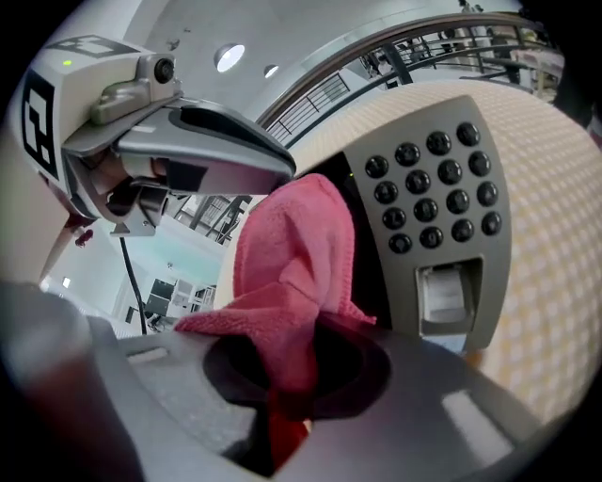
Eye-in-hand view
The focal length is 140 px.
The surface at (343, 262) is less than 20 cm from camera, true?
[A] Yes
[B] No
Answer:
A
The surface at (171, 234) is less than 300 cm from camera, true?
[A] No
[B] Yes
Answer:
B
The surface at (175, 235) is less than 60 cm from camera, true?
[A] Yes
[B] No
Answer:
B
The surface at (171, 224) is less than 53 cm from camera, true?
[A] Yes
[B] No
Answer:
B
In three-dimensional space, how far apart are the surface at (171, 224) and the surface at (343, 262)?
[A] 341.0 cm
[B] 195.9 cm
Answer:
B
